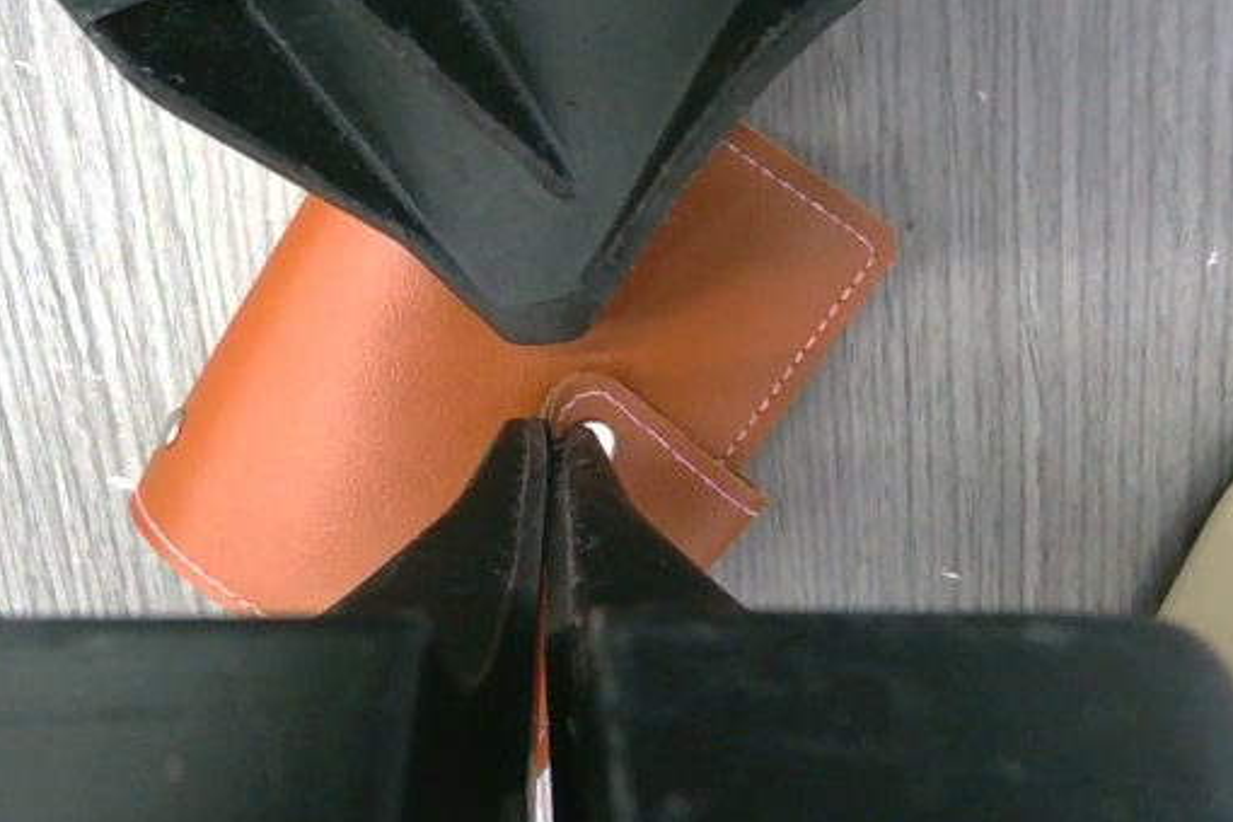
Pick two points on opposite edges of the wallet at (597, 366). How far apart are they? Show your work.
True size ≈ 10.4 cm
Opposite edges: (168, 438), (843, 326)
Size in the image = √((843 - 168)² + (438 - 326)²) = 684 px
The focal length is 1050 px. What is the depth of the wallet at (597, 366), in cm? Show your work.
Distance from the camera = focal length · true size / size in the image = 1050 · 10.4 / 684 = 16.0 cm
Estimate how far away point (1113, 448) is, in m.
0.171
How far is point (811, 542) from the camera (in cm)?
17.7
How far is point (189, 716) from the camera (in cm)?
3.2
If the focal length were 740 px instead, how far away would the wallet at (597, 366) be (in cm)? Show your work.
Distance from the camera = focal length · true size / size in the image = 740 · 10.4 / 684 = 11.3 cm
